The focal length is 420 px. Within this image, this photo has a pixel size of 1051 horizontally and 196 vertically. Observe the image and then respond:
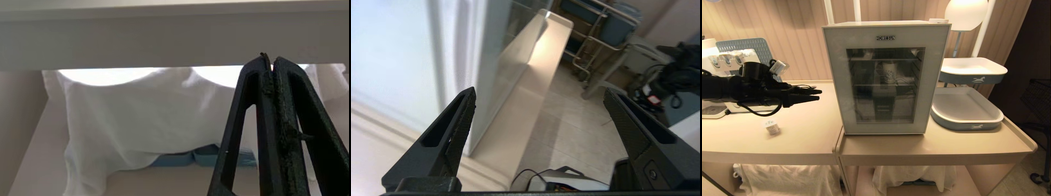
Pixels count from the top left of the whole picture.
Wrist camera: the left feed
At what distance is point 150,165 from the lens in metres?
0.885

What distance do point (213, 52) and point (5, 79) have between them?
1.857ft

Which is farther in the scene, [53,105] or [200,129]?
[53,105]

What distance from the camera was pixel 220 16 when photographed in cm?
44.7

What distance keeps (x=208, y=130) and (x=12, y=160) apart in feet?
1.430

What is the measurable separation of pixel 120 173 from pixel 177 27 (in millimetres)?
503

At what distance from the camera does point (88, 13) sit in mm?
467

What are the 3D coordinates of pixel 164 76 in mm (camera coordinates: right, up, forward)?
(-14, 36, 729)

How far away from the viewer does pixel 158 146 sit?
0.825m

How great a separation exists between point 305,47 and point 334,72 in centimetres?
30.6

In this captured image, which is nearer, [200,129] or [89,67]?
[89,67]

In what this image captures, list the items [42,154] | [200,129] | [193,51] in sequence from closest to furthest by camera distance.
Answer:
1. [193,51]
2. [200,129]
3. [42,154]

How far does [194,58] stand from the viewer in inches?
19.68

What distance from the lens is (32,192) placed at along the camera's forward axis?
3.026 feet

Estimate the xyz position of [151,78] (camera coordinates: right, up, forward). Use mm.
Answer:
(-36, 33, 731)

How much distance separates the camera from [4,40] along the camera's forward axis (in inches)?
20.28

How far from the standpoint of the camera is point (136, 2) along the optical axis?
45.4 cm
